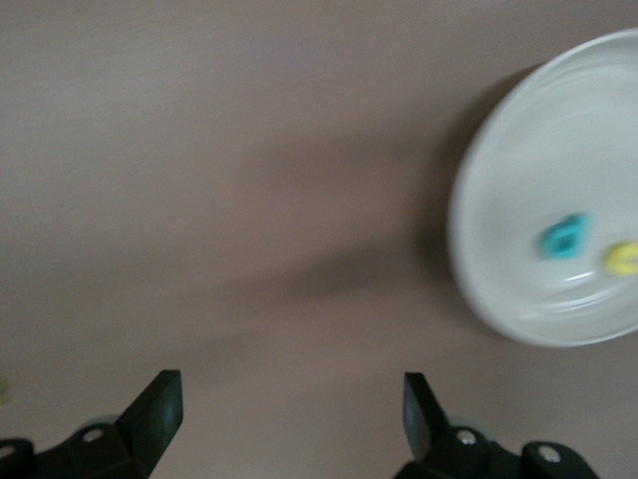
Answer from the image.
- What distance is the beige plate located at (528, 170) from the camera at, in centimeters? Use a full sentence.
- The estimated depth of the beige plate located at (528, 170) from the camera is 24.5 centimeters.
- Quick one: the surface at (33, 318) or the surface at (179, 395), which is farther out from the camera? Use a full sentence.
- Depth comparison of the surface at (179, 395) and the surface at (33, 318): the farther is the surface at (33, 318).
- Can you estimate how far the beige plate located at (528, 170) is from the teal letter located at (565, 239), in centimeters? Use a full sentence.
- As the crow flies, the teal letter located at (565, 239) to the beige plate located at (528, 170) is 5.8 centimeters.
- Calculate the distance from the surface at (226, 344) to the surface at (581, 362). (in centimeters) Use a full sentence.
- The distance separating the surface at (226, 344) and the surface at (581, 362) is roughly 27.7 centimeters.
